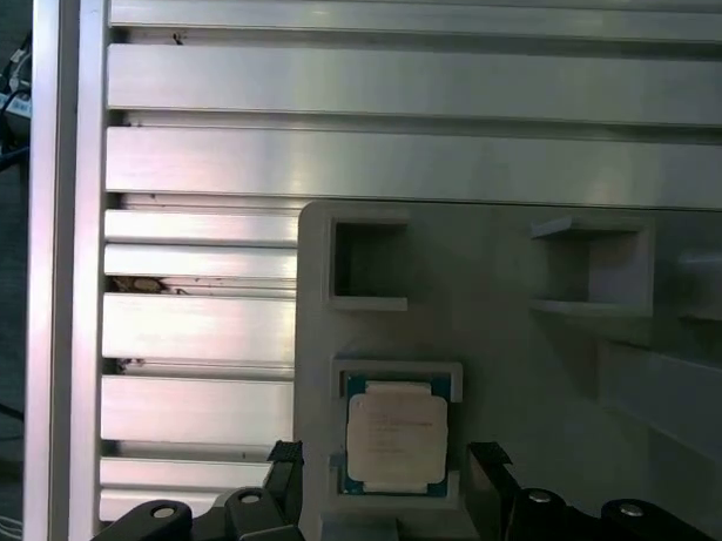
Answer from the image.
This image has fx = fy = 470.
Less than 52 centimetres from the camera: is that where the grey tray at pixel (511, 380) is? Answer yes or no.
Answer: Yes
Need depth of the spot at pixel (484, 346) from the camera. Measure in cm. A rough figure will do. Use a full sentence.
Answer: The estimated depth of the spot at pixel (484, 346) from the camera is 21 centimetres.
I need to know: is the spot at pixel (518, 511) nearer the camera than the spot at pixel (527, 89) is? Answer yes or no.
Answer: Yes
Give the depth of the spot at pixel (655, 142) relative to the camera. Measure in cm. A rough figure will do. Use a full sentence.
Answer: Seen from the camera, the spot at pixel (655, 142) lies at a depth of 22 centimetres.
